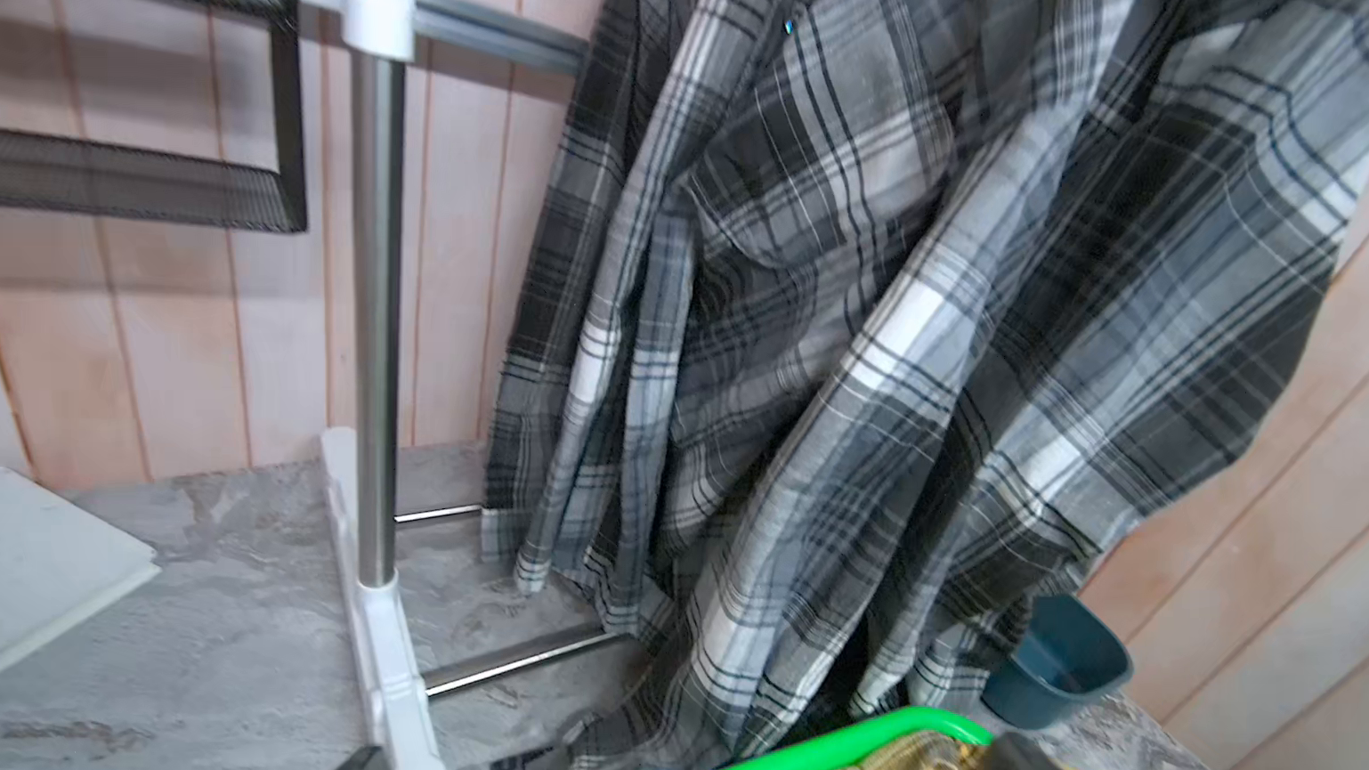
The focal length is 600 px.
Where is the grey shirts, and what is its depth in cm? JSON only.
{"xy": [916, 294], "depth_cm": 25.6}
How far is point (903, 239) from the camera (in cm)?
28.1
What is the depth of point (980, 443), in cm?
33.6
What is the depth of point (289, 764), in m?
0.359
